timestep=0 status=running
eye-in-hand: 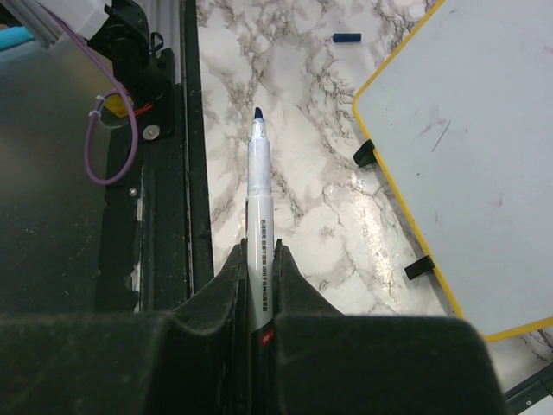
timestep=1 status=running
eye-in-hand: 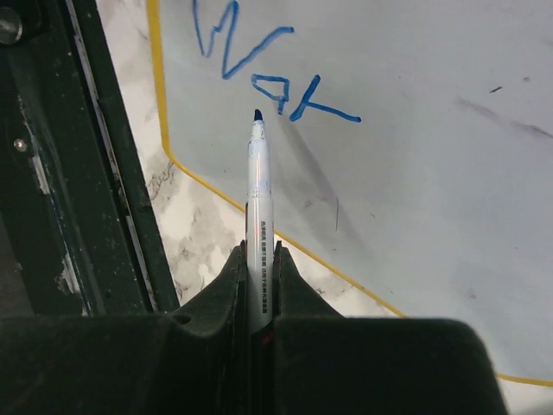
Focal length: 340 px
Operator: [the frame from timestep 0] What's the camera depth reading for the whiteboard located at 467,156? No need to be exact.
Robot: 30 centimeters
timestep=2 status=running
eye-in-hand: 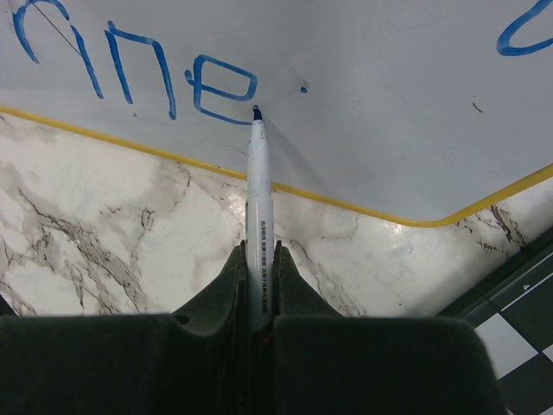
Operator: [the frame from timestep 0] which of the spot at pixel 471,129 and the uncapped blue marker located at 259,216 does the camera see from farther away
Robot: The spot at pixel 471,129
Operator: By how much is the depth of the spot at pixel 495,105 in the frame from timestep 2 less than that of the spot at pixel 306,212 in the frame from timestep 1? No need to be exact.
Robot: 10 centimeters
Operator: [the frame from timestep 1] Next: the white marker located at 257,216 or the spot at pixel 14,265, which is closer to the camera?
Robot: The white marker located at 257,216
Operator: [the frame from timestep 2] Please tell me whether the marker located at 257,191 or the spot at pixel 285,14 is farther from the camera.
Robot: The marker located at 257,191
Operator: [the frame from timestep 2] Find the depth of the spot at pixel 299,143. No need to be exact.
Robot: 15 centimeters
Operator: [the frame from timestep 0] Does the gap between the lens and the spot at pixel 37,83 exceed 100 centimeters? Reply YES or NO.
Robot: NO
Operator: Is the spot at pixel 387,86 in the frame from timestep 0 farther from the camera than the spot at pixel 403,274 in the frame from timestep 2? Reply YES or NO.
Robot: YES
